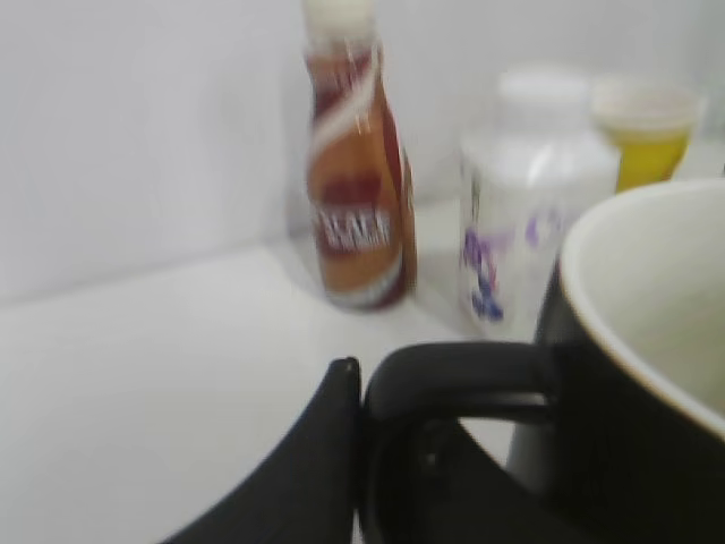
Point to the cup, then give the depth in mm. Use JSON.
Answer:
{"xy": [634, 375], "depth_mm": 70}

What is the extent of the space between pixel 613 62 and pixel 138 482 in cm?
39.7

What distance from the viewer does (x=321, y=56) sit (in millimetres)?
248

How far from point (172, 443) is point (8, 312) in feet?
0.555

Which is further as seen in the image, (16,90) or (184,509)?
(16,90)

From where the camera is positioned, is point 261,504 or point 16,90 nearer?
point 261,504

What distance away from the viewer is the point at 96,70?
29.9cm

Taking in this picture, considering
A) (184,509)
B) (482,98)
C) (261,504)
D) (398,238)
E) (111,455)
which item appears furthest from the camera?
(482,98)

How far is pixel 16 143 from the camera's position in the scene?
30.5 centimetres

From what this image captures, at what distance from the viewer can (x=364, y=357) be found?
281mm

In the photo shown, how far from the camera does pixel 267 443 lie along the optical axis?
24.2 centimetres

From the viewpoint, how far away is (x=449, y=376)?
7.8 cm

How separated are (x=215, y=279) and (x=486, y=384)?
0.972 feet

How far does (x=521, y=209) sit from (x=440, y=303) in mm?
96

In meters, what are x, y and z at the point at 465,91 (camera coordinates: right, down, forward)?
(0.069, -0.109, 0.377)

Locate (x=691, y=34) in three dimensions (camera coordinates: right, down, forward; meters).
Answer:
(0.242, -0.161, 0.414)

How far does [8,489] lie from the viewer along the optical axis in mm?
235

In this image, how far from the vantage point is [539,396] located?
7.4cm
